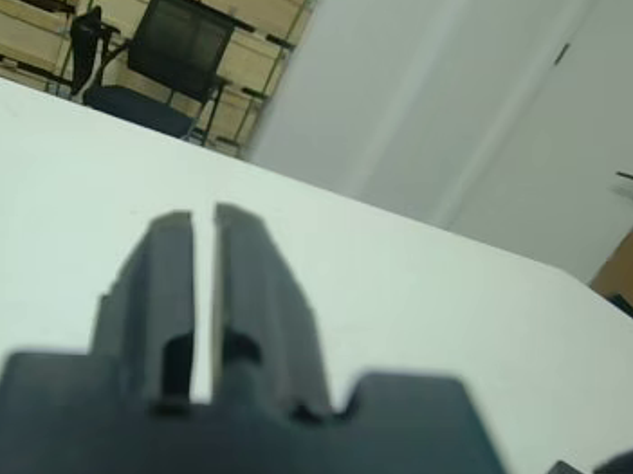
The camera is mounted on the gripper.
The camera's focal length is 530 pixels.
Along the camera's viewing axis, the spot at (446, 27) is 2.854 metres out.
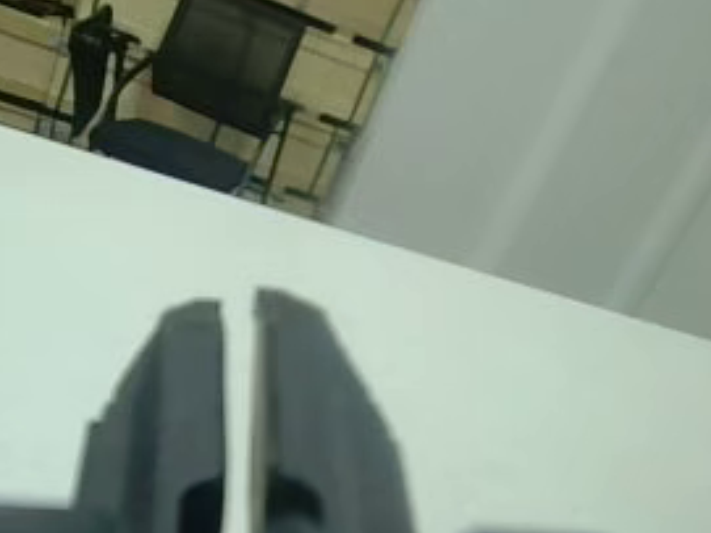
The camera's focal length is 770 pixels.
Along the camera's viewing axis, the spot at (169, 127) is 2.391 metres out.
